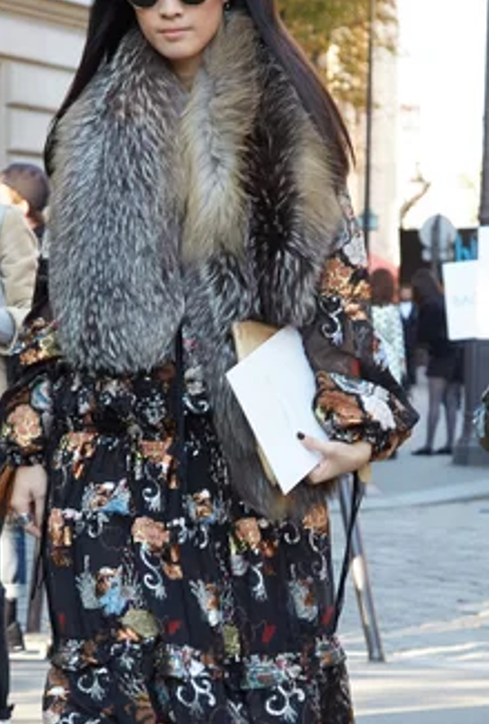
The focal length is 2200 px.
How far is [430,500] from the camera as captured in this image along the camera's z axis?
56.9 feet

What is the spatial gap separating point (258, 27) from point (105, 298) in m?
0.58

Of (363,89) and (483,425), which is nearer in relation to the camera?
(483,425)

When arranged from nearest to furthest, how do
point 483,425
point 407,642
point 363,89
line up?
point 483,425 < point 407,642 < point 363,89

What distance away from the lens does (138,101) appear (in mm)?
4029

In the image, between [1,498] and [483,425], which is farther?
[483,425]

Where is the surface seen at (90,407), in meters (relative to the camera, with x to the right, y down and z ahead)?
(-0.28, 0.08, 4.00)

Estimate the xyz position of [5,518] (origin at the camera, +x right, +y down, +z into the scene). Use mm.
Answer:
(-458, 300, 4196)

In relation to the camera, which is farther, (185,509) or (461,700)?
(461,700)

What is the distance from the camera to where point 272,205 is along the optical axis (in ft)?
13.0

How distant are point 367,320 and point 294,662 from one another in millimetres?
640

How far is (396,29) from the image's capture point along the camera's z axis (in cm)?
4229

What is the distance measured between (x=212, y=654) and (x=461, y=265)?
9637 millimetres

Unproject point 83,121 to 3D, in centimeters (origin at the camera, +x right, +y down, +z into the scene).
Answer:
(-30, -45, 410)

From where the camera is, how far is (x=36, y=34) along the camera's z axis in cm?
1899

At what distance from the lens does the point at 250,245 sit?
393 cm

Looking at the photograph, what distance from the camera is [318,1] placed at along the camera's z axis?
29110mm

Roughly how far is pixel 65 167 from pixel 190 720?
1055 mm

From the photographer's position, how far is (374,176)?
233 ft

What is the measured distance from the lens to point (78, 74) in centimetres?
415

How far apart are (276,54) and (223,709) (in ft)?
3.91

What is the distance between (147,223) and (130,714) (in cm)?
88

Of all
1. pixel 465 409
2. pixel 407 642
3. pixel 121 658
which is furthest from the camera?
pixel 465 409
